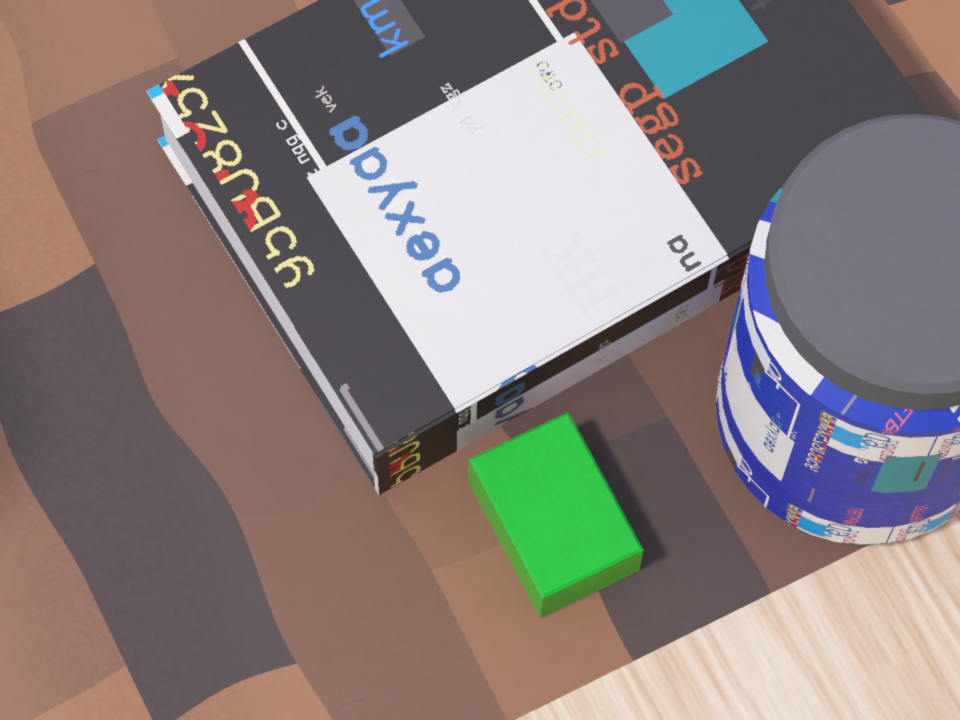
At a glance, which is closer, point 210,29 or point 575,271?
point 575,271

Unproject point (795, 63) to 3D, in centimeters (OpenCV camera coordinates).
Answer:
(8.8, -8.2, 79.0)

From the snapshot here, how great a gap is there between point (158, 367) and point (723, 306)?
0.159m

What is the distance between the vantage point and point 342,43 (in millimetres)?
790

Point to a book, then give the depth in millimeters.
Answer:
(503,186), 775 millimeters

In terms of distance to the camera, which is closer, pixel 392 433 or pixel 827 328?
pixel 827 328

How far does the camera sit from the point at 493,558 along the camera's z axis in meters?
0.771

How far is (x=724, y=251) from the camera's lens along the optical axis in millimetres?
769

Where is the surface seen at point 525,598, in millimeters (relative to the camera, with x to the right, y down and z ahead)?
(12, 64, 767)

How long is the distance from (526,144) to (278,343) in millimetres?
89

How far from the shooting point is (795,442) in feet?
2.351

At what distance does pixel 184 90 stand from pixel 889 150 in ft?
0.680

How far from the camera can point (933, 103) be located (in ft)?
2.694

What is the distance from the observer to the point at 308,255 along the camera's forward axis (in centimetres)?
76.7

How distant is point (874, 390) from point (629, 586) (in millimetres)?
124

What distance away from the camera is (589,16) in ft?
2.606

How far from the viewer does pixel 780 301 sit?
0.675 metres
